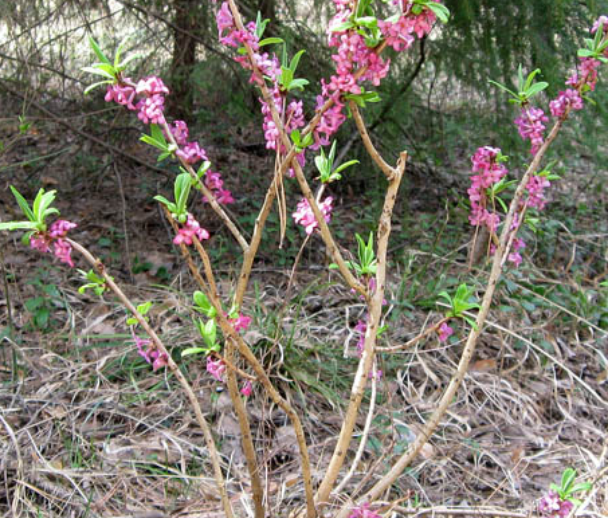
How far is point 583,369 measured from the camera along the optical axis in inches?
130

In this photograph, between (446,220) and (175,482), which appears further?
(446,220)

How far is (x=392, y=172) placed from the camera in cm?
159

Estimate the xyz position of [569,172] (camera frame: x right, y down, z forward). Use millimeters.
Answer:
(1767, -576, 5562)

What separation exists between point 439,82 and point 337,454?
10.2 feet

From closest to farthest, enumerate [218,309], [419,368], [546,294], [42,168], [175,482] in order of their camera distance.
[218,309]
[175,482]
[419,368]
[546,294]
[42,168]

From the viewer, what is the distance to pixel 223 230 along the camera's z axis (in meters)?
4.11

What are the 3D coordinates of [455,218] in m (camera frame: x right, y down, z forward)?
(0.78, -0.21, 4.34)

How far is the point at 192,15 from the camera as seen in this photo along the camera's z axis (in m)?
4.01

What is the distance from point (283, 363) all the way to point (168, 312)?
0.69m

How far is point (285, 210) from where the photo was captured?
1.83 metres

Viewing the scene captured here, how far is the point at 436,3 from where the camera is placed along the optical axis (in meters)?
1.44

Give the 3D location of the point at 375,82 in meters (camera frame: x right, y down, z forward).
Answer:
(0.13, -0.32, 1.51)

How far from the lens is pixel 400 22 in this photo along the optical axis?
4.67 ft

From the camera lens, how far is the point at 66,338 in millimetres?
3250

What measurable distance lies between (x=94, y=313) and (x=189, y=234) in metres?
1.97

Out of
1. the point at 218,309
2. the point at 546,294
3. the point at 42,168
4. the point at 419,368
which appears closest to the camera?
the point at 218,309

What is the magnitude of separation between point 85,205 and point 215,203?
296 cm

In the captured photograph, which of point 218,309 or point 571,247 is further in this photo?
point 571,247

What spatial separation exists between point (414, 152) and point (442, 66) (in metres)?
0.50

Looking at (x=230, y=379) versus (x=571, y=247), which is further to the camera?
(x=571, y=247)

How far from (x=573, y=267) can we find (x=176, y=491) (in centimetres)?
237

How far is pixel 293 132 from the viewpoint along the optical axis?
1634mm
